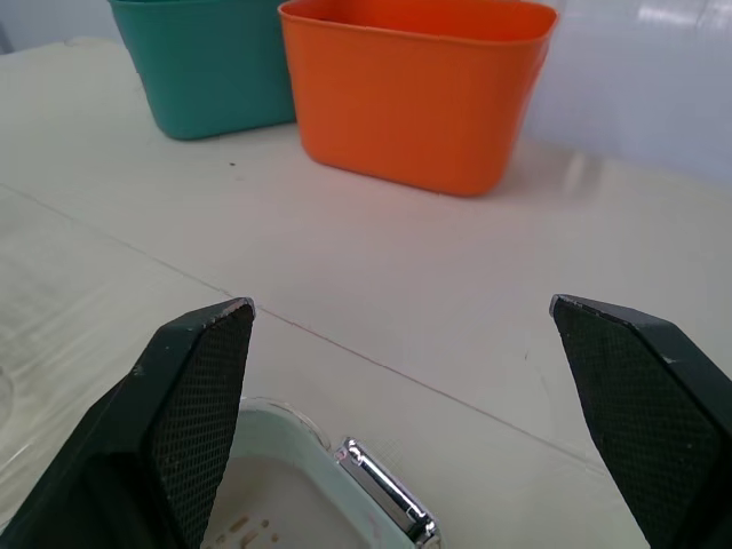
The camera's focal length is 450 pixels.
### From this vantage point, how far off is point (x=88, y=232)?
393 mm.

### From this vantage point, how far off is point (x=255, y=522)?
193 mm.

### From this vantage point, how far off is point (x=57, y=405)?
265 mm.

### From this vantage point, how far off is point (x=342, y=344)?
304 mm.

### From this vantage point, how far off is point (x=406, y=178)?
450 mm.

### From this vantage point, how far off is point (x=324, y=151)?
471 mm.

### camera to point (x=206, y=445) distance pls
It's 71 mm away.

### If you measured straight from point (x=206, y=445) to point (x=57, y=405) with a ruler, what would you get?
Estimated: 256 mm.

